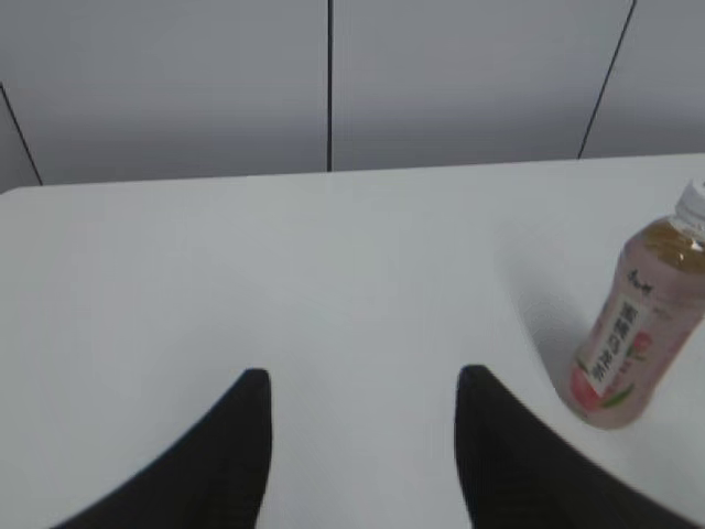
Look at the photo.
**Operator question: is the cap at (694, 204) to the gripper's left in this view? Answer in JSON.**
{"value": false}

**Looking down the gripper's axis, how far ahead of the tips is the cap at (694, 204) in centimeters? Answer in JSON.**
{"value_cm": 20}

